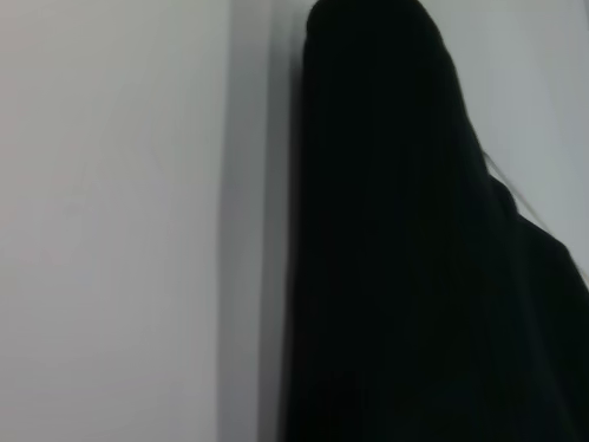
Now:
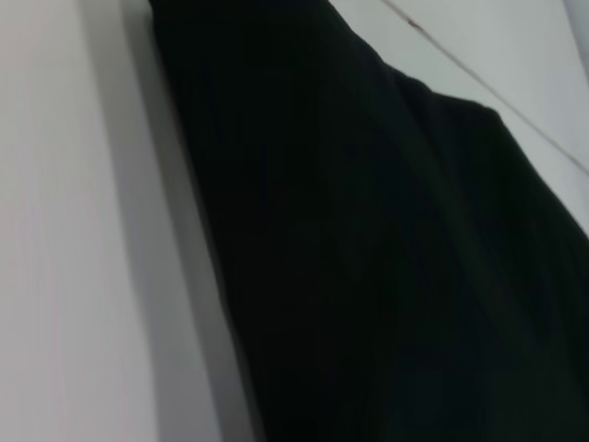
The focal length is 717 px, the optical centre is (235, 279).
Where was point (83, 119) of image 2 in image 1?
[172, 199]
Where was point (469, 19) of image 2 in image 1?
[529, 151]
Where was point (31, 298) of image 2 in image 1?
[97, 374]
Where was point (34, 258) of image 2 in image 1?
[107, 333]
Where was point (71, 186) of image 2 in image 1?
[152, 263]
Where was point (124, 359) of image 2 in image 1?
out of view
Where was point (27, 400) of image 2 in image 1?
out of view
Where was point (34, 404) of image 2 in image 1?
out of view
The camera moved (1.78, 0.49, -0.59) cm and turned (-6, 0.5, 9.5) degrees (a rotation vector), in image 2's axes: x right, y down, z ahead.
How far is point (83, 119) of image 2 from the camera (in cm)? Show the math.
Same point in image 1: (172, 199)
Lens distortion: small
Without the rotation = (172, 199) rotated by (6, -0.5, -9.5) degrees = (146, 134)
Parallax in x = 146 - 83 = 63 px
Pixels from centre = 146 - 235 = -89 px
Depth = (focal length * move right - pixels from centre * move ahead) / parallax = (717 * 1.78 - (-89) * (-0.59)) / 63 = (1276.26 - 52.51) / 63 = 1223.75 / 63 = 19.4 cm
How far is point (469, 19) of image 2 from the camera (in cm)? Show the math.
Same point in image 1: (529, 151)
Lens distortion: small
Without the rotation = (529, 151) rotated by (6, -0.5, -9.5) degrees = (498, 25)
Parallax in x = 498 - 469 = 29 px
Pixels from centre = 498 - 235 = 263 px
Depth = (focal length * move right - pixels from centre * move ahead) / parallax = (717 * 1.78 - 263 * (-0.59)) / 29 = (1276.26 - (-155.17)) / 29 = 1431.43 / 29 = 49.4 cm
